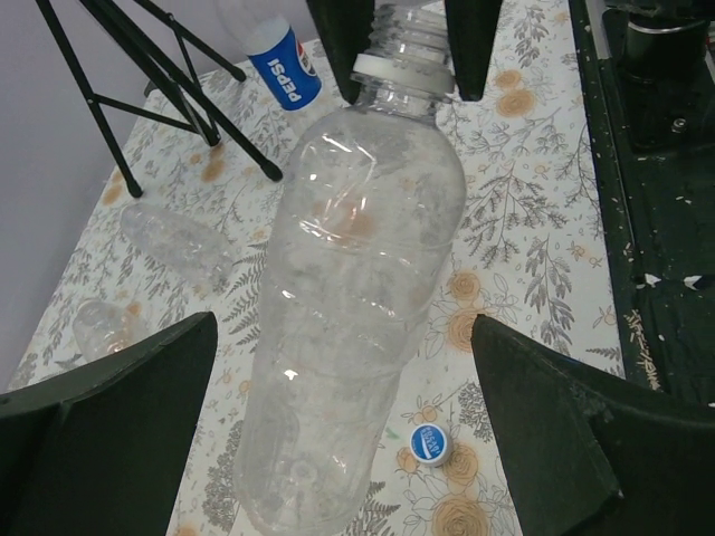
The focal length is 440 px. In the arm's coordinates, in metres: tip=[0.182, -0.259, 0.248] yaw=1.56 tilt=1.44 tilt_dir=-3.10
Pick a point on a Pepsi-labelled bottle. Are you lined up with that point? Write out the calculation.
Pepsi-labelled bottle: at (279, 61)
Going straight down, the gripper lands at: (344, 325)
Offset right in the image ≈ -0.120 m
Offset up in the image ≈ 0.360 m
Image right, in the arm's axes = (cos(yaw), sin(yaw)) = (cos(1.56), sin(1.56)) = (0.011, 1.000)
Image up, in the arm's axes = (-sin(yaw), cos(yaw)) = (-1.000, 0.011)
Move = offset right × image right + offset up × image up = -0.120 × (0.011, 1.000) + 0.360 × (-1.000, 0.011) = (-0.361, -0.116) m
Goal = tip + move = (0.182, -0.259) + (-0.361, -0.116) = (-0.179, -0.375) m
Distance to move = √((-0.361)² + (-0.116)²) = 0.379 m
Lined up (within 0.02 m)? 0.379 ≥ 0.02, so no
